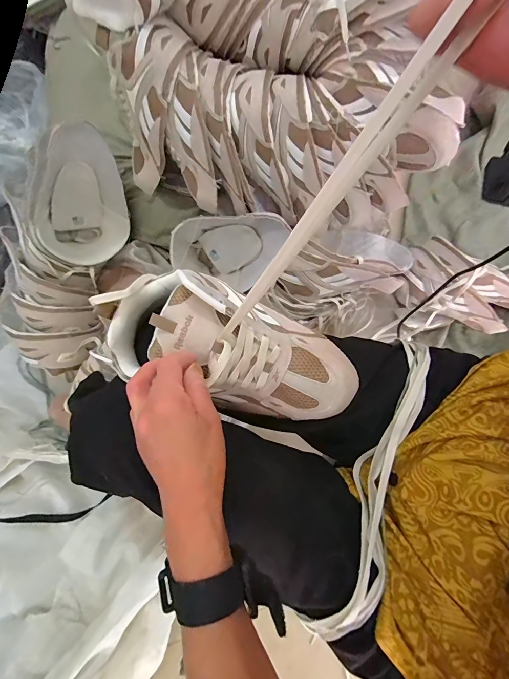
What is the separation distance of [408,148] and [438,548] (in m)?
0.49

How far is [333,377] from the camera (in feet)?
1.03

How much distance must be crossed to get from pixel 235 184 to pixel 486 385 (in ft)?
1.41

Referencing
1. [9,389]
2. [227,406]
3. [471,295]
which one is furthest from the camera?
[9,389]

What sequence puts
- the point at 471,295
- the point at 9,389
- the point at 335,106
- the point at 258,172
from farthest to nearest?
the point at 9,389
the point at 471,295
the point at 258,172
the point at 335,106

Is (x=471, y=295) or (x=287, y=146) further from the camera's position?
(x=471, y=295)

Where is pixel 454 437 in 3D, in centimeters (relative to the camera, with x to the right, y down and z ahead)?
(17.7, 8.7, 28.7)

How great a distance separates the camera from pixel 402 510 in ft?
0.98

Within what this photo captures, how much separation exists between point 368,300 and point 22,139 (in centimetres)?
81.2

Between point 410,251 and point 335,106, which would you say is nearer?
point 335,106

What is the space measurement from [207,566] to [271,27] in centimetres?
60.9

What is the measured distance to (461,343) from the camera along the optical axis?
2.264 feet

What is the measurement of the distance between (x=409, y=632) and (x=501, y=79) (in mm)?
399

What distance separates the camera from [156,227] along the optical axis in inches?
26.26

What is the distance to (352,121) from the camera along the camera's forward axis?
44.8 cm

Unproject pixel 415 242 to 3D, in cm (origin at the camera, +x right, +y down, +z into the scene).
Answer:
(37.3, -22.4, 74.8)

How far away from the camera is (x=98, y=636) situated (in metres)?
0.50

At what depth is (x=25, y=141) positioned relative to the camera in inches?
27.06

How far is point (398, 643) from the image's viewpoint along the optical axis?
274 mm

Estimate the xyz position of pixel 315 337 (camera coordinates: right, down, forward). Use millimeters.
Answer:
(65, -2, 341)

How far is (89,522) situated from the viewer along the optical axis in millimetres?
593

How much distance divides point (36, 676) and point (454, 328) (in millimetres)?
1037

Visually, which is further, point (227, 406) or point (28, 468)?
point (28, 468)
